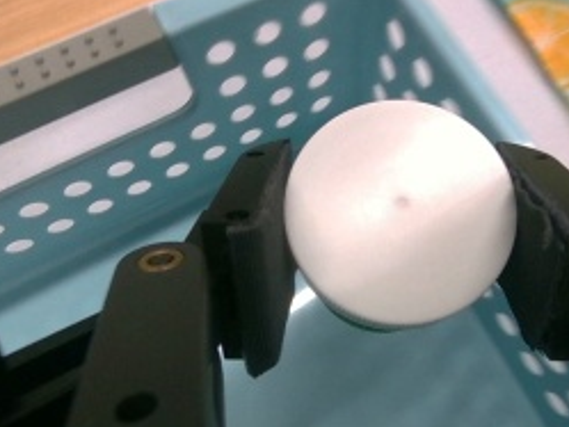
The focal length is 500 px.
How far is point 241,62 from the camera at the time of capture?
0.516 feet

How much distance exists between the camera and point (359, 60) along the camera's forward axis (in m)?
0.18

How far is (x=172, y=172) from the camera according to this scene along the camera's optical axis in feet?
0.62

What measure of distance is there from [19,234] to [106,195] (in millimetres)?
30

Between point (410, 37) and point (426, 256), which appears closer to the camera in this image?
point (426, 256)

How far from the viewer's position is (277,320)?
83 mm

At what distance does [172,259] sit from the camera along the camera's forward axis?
0.254ft

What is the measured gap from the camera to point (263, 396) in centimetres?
17.9

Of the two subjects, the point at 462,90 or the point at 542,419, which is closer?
the point at 462,90

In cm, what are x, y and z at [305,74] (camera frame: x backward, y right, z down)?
(-17.5, 0.8, -4.8)

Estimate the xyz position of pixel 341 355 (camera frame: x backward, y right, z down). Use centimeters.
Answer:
(-18.1, 2.1, 5.3)

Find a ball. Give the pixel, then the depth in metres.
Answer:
(396, 211), 0.077 metres

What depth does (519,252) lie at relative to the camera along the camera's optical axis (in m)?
0.08

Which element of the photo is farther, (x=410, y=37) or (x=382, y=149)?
(x=410, y=37)

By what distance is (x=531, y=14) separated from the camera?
0.711ft

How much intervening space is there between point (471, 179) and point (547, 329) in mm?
27

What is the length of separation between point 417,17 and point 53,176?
120mm

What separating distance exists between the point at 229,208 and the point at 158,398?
3.3cm
